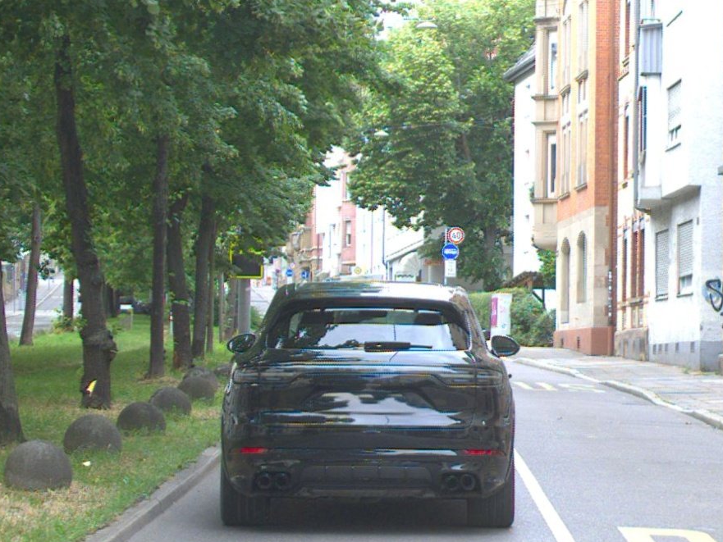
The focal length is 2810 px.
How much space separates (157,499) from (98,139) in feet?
46.8

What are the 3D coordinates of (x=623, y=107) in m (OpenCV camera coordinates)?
(7.20, -4.49, 77.41)

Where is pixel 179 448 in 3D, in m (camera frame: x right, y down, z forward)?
(-1.62, 1.58, 25.19)

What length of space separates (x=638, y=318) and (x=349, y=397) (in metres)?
60.3

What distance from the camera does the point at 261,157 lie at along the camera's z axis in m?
49.0

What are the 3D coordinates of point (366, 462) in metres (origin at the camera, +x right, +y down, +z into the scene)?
(0.03, 1.20, 17.71)

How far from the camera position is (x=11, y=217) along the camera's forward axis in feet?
83.0

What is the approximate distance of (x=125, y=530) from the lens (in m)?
17.6

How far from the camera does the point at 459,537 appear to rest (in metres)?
18.2

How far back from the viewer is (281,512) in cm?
1840

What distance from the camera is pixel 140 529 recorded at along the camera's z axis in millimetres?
17601

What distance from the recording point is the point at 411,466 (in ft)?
57.8

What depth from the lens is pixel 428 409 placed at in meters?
17.5

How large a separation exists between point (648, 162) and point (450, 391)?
184ft

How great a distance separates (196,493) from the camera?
21040 mm
